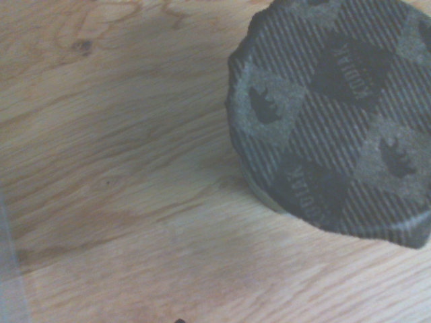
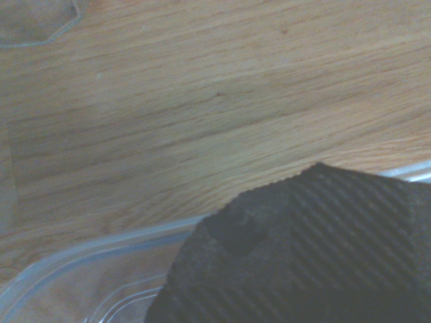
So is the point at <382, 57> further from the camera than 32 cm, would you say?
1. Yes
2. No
2
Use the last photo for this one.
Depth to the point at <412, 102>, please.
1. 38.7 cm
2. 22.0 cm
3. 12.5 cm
2
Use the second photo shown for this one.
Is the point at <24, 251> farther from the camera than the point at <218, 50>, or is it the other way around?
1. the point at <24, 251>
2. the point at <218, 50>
2
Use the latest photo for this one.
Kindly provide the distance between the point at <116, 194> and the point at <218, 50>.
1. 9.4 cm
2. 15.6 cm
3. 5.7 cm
1
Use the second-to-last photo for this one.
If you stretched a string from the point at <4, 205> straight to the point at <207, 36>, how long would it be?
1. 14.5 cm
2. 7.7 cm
1
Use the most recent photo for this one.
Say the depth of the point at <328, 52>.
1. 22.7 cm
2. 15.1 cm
1
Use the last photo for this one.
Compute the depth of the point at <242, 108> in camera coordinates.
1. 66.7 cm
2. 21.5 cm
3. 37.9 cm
2
